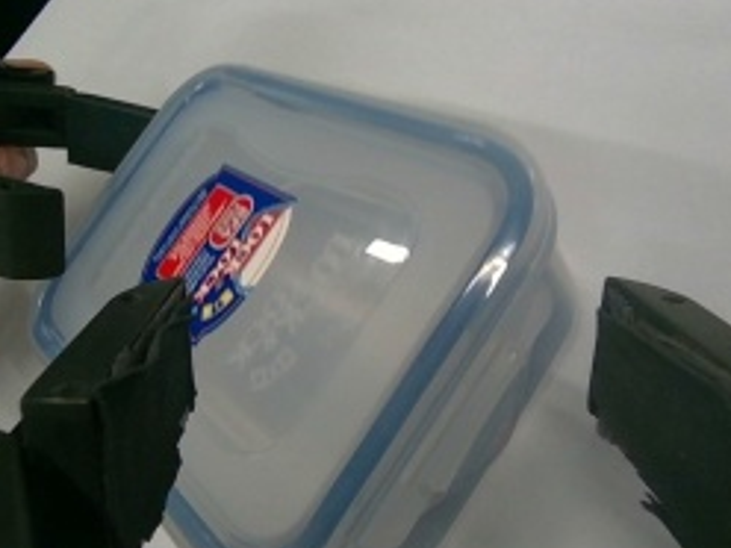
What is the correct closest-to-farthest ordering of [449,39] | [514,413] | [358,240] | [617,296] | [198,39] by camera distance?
[617,296]
[358,240]
[514,413]
[449,39]
[198,39]

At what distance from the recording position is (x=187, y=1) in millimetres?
324

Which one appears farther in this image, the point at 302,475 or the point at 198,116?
the point at 198,116

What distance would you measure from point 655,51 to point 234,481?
0.147 metres

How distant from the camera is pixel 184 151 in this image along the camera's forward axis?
6.42 inches

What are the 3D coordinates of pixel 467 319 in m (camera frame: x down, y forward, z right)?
(0.007, 0.102, 0.016)

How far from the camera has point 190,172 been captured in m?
0.157

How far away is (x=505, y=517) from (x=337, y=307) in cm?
6.1

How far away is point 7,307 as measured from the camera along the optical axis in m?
0.279

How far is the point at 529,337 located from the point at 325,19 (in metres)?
0.163

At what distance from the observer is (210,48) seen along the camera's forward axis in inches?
11.36

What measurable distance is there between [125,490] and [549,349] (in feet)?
0.340

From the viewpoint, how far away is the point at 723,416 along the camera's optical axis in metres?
0.068

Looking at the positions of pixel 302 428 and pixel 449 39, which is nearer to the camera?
pixel 302 428

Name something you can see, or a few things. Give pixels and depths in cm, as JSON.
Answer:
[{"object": "container", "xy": [334, 316], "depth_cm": 11.5}]

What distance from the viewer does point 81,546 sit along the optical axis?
2.63 inches

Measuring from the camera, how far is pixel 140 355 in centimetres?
7.6

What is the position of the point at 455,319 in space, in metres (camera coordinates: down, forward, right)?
(0.007, 0.102, 0.014)
